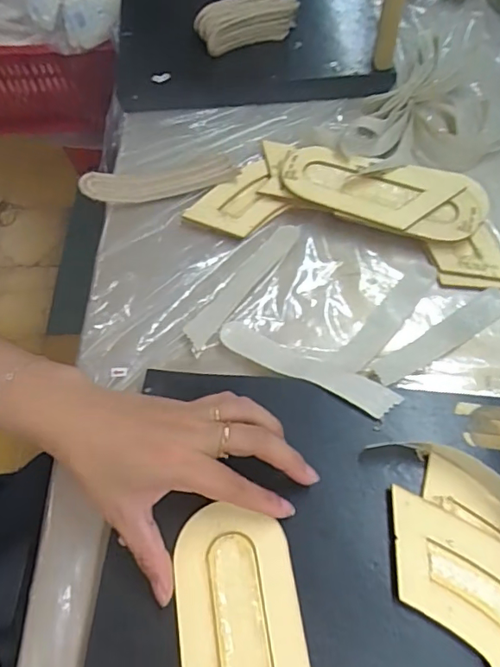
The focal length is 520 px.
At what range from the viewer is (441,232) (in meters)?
0.442

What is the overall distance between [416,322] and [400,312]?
1.6 centimetres

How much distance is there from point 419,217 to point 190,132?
247 millimetres

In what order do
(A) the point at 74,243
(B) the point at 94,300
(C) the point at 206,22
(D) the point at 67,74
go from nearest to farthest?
(B) the point at 94,300 → (C) the point at 206,22 → (D) the point at 67,74 → (A) the point at 74,243

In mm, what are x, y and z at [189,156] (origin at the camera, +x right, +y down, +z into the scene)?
(-59, -174, 510)

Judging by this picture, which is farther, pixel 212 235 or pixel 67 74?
pixel 67 74

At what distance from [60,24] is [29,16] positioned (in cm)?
6.3

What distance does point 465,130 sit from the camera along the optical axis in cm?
51.1

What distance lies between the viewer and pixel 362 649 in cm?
29.8

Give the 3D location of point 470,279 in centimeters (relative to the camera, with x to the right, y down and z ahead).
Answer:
(18.9, -4.6, 43.4)

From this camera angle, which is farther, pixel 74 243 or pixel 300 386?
pixel 74 243

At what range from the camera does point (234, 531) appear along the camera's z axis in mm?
327

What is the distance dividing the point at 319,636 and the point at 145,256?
32.0cm

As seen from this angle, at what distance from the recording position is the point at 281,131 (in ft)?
1.734

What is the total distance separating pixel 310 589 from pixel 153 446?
129 mm

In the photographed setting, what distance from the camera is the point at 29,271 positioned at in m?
1.349

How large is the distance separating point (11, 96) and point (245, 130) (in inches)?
26.61

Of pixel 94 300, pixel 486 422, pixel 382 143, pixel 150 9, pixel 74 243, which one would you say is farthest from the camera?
pixel 74 243

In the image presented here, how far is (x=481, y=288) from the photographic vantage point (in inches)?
16.98

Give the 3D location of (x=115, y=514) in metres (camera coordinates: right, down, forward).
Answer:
(-0.078, 0.105, 0.308)

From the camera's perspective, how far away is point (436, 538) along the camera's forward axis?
31.6 centimetres

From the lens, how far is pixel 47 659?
1.073ft

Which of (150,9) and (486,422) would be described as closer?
(486,422)
